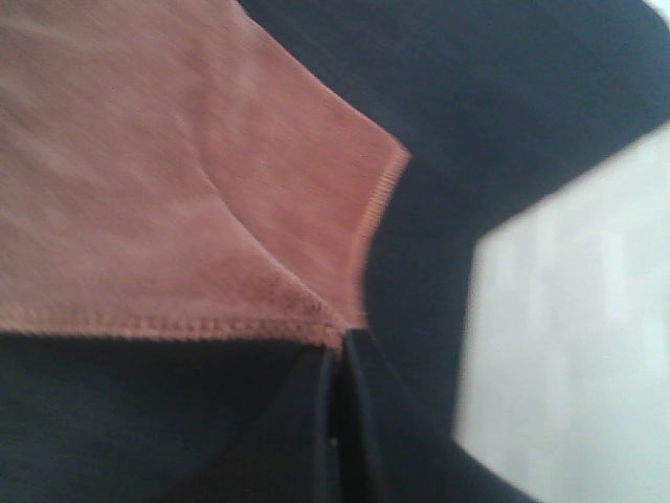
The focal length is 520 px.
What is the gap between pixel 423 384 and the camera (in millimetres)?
310

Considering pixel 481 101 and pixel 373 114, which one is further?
pixel 481 101

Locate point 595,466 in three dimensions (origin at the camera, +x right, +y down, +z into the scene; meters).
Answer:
(0.106, 0.095, 0.215)

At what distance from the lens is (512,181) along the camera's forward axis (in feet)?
1.356

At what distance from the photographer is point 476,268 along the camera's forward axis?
35.7cm

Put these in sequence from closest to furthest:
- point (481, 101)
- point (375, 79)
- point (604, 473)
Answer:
point (604, 473) → point (375, 79) → point (481, 101)

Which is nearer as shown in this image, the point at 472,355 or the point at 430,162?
the point at 472,355

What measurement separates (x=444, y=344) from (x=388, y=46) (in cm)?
21.5

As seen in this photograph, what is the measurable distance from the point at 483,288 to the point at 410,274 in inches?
1.98

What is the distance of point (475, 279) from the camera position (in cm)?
35.2

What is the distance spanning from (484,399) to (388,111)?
0.194 m

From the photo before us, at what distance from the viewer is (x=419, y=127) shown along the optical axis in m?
0.375

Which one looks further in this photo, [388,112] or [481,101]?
[481,101]

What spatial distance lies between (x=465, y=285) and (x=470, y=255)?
0.98 inches

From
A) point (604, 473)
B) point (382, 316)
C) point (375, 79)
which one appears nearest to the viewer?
point (604, 473)

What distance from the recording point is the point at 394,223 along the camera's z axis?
1.095ft

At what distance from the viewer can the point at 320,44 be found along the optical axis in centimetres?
34.0

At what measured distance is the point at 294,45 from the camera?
0.326 meters

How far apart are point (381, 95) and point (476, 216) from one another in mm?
110

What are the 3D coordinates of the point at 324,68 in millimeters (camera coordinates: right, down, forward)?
(-7, -105, 334)

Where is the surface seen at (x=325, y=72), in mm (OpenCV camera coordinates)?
(-7, -102, 334)

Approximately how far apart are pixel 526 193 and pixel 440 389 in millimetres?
185

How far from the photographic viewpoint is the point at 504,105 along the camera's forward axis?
1.454ft
